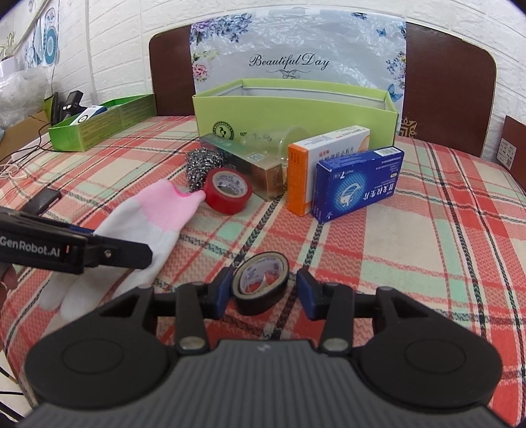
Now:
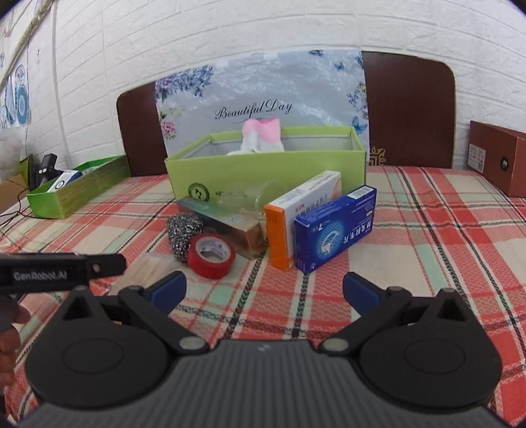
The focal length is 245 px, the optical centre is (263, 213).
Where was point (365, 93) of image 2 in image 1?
[404, 63]
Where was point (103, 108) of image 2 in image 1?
[135, 48]
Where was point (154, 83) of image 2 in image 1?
[189, 26]
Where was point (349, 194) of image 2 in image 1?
[376, 151]
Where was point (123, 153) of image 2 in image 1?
[151, 92]
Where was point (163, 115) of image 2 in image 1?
[196, 57]
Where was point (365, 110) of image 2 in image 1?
[402, 80]
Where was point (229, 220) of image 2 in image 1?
[250, 158]
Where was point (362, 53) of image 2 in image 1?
[406, 23]
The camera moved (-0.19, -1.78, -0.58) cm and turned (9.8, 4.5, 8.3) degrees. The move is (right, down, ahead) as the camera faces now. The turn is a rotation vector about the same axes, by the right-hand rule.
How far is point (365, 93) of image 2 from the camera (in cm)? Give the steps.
In image 1: (404, 63)
Lens distortion: too large to triangulate
Depth by eye: about 41.6 cm
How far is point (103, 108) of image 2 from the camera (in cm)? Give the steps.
In image 1: (135, 48)
Lens distortion: too large to triangulate
Depth by eye: about 59.7 cm
